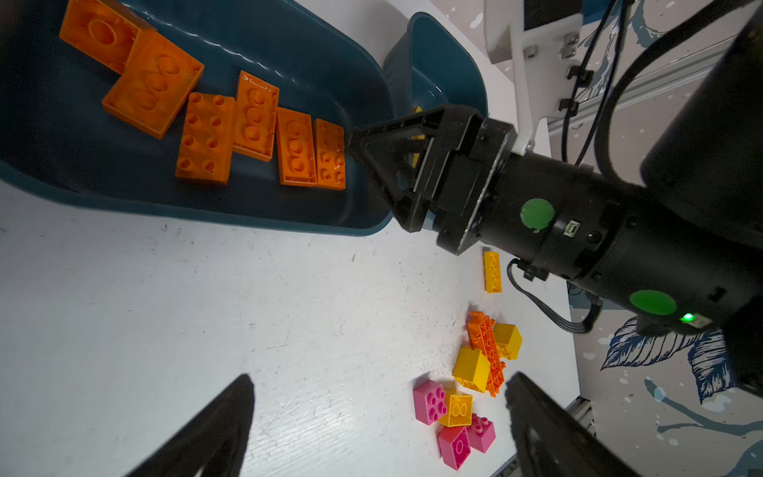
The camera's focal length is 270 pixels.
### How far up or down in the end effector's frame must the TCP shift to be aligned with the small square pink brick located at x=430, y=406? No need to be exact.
The up/down offset of the small square pink brick located at x=430, y=406 from the tool axis, in the gripper's frame, is 21 centimetres down.

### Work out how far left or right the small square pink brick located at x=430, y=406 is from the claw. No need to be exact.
For the small square pink brick located at x=430, y=406: 6 centimetres right.

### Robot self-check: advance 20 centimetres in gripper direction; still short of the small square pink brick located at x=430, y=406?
No.

